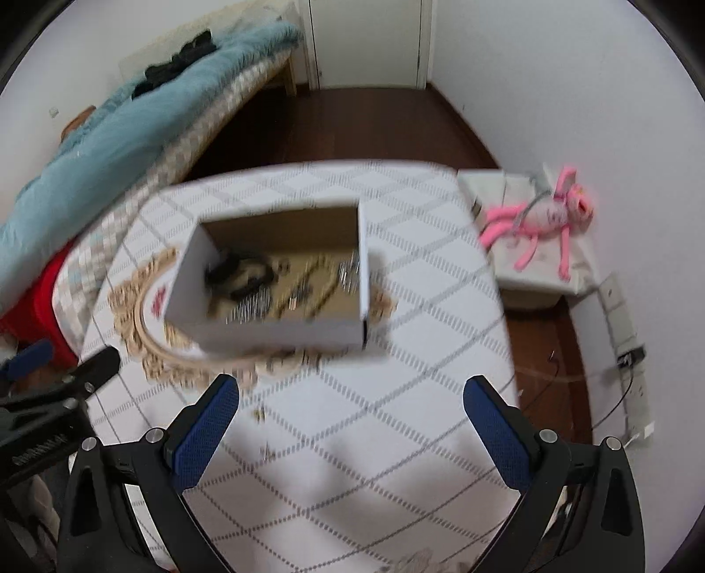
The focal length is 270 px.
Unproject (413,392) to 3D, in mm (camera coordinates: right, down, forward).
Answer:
(55, 82, 226)

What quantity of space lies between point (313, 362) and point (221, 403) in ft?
0.509

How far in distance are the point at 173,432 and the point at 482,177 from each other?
89.9 cm

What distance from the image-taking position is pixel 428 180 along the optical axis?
0.361 metres

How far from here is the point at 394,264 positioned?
291mm

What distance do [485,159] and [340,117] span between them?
34.09 inches

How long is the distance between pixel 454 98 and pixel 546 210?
48.41 inches

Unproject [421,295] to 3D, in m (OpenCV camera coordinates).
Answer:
(0.071, -0.004, 0.272)

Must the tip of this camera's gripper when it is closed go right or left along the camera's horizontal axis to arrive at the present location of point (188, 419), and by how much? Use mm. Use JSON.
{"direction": "left", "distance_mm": 54}

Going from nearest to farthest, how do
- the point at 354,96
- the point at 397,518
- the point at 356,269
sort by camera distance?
1. the point at 397,518
2. the point at 356,269
3. the point at 354,96

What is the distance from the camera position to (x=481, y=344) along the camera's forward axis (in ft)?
0.796

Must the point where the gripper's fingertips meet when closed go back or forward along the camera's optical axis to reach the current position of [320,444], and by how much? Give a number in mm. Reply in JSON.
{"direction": "forward", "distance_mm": 79}

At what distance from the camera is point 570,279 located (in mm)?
542

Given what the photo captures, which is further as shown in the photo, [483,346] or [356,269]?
[356,269]

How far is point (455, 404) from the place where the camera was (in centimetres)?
21.8

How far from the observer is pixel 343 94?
61.66 inches

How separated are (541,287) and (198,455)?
70.9 cm

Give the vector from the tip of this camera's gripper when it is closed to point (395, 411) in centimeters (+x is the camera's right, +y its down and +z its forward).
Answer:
(3.7, 6.0, 9.0)

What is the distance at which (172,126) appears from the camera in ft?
1.439

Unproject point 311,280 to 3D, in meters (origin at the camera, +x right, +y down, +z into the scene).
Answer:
(-0.041, -0.020, 0.283)

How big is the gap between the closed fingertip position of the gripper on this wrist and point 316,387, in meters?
0.116

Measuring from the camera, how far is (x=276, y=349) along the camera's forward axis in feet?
0.820

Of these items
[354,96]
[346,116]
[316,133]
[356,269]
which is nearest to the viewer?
[356,269]

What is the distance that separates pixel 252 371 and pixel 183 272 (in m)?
0.117

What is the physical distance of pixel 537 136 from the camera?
24.91 inches

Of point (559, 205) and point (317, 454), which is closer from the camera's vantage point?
point (317, 454)

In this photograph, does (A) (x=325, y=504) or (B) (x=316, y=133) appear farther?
(B) (x=316, y=133)
